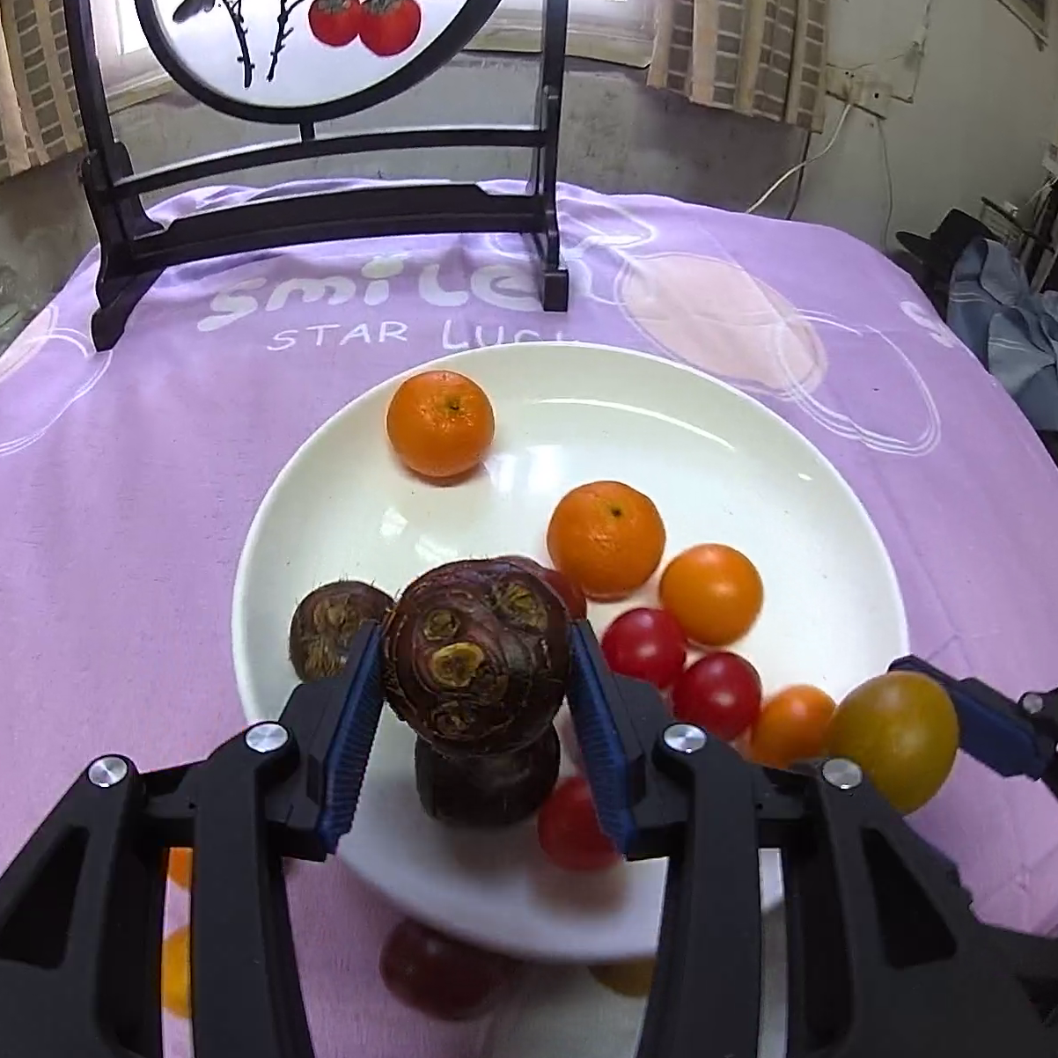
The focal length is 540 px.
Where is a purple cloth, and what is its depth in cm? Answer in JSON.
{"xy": [39, 624], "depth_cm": 18.5}
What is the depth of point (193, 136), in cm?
74.8
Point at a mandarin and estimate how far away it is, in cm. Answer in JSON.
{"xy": [606, 537], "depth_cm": 18.4}
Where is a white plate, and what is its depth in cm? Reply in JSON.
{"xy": [728, 473], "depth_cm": 23.8}
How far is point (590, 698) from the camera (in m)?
0.093
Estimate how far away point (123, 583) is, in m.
0.204
